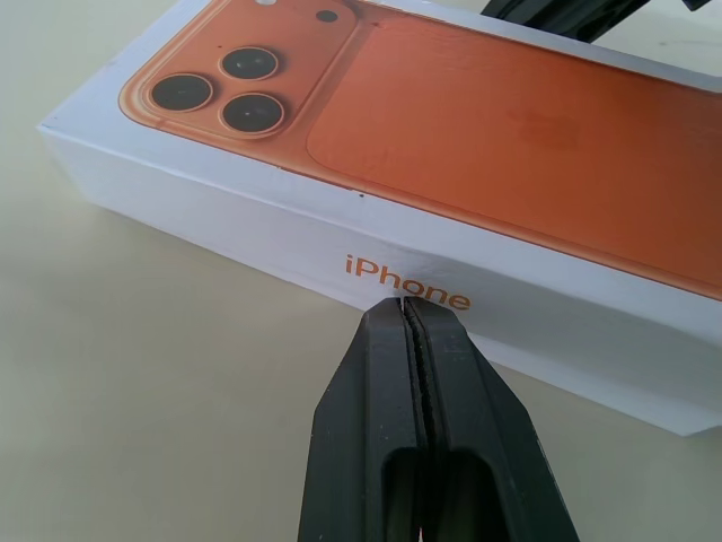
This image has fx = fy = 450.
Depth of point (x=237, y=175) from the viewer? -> 9.4 cm
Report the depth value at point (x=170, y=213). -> 11.0 cm
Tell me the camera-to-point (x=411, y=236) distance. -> 8.6 cm
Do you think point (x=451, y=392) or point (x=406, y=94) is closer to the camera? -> point (x=451, y=392)
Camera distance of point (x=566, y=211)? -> 9.2 cm
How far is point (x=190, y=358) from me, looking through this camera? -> 10.7 cm
